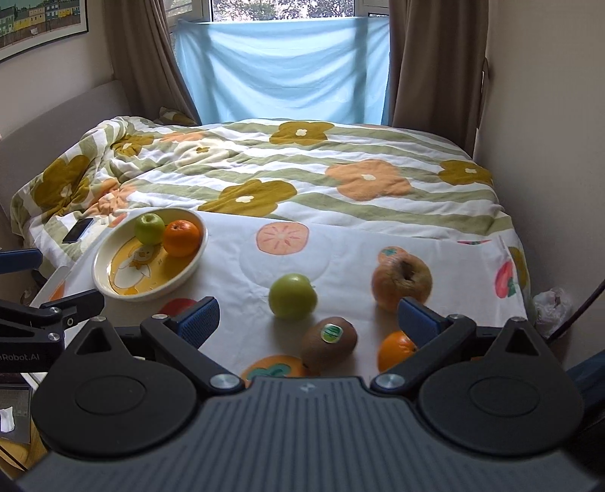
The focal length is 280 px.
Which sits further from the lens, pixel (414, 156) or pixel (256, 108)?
Pixel (256, 108)
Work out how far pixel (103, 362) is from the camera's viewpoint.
Roughly 5.3 centimeters
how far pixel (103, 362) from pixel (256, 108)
Roughly 176.2 centimeters
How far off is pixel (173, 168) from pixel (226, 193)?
Roughly 34.6 centimeters
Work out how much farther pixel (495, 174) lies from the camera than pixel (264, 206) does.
Roughly 28.7 centimeters
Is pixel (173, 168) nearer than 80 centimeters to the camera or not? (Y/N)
N
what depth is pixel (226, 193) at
Roughly 91.5 centimeters
